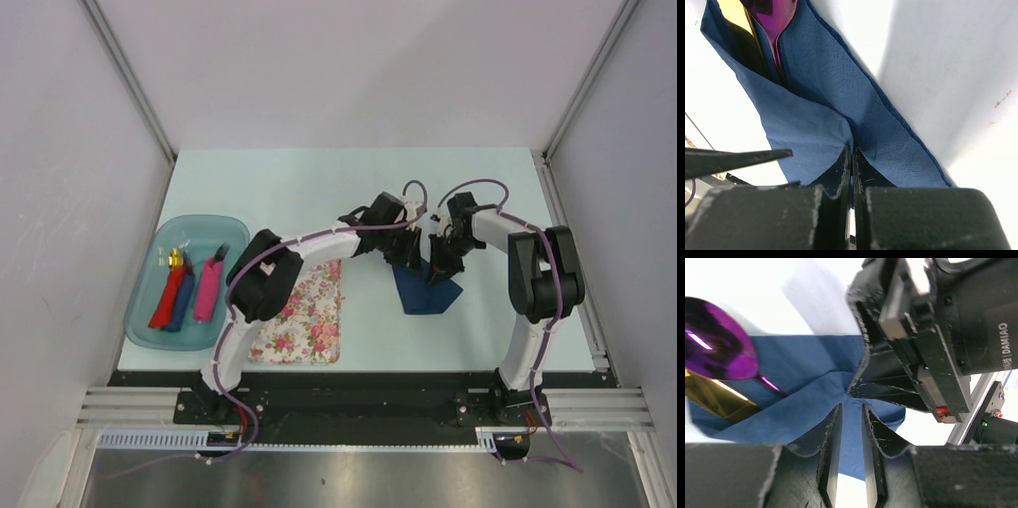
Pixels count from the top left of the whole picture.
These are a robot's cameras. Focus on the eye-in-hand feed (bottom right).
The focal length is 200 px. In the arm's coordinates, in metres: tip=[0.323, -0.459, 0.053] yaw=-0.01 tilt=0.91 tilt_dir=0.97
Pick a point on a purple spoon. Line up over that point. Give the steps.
Purple spoon: pixel (717, 351)
Spot straight below the gripper: (824, 398)
Error right in the image ≈ -0.075 m
Error up in the image ≈ 0.041 m
Image right, in the arm's axes = (cos(yaw), sin(yaw)) = (cos(-0.01), sin(-0.01)) = (1.000, -0.010)
Image up, in the arm's axes = (-sin(yaw), cos(yaw)) = (0.010, 1.000)
Move = error right * image right + error up * image up = -0.075 * (1.000, -0.010) + 0.041 * (0.010, 1.000) = (-0.075, 0.042) m
Goal = tip + move = (0.323, -0.459) + (-0.075, 0.042) = (0.248, -0.417) m
Length of the move = sqrt((-0.075)^2 + 0.042^2) = 0.086 m
Lined up already (within 0.02 m)? 0.086 >= 0.02, so no
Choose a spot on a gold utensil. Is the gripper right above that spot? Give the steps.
Gold utensil: pixel (721, 396)
Spot straight below the gripper: (824, 398)
Error right in the image ≈ -0.075 m
Error up in the image ≈ 0.013 m
Image right, in the arm's axes = (cos(yaw), sin(yaw)) = (cos(-0.01), sin(-0.01)) = (1.000, -0.010)
Image up, in the arm's axes = (-sin(yaw), cos(yaw)) = (0.010, 1.000)
Move = error right * image right + error up * image up = -0.075 * (1.000, -0.010) + 0.013 * (0.010, 1.000) = (-0.075, 0.014) m
Goal = tip + move = (0.323, -0.459) + (-0.075, 0.014) = (0.248, -0.445) m
Length of the move = sqrt((-0.075)^2 + 0.014^2) = 0.076 m
Lined up (within 0.02 m)? 0.076 >= 0.02, so no
